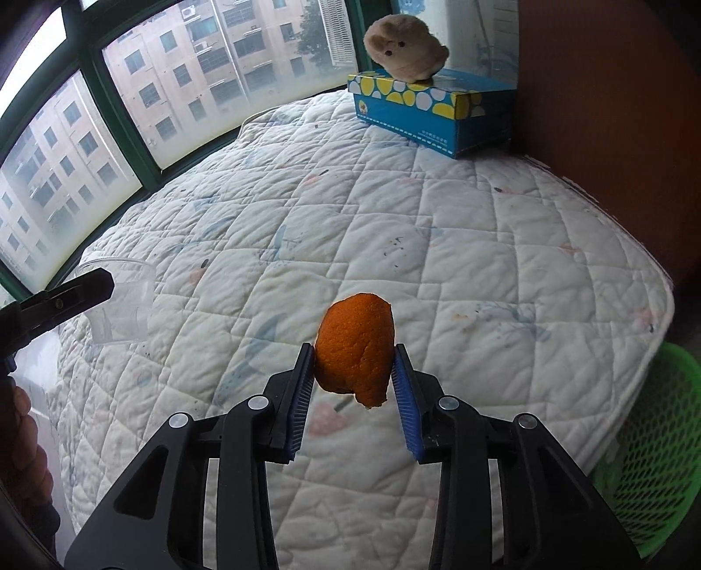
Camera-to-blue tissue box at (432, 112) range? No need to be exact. 26 cm
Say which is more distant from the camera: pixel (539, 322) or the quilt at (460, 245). The quilt at (460, 245)
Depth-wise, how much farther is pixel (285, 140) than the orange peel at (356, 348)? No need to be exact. 31 cm
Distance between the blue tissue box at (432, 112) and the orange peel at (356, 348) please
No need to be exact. 28 cm
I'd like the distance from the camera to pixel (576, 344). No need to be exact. 14 cm
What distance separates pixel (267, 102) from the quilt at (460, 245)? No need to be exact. 58 cm
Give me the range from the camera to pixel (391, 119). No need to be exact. 33 cm
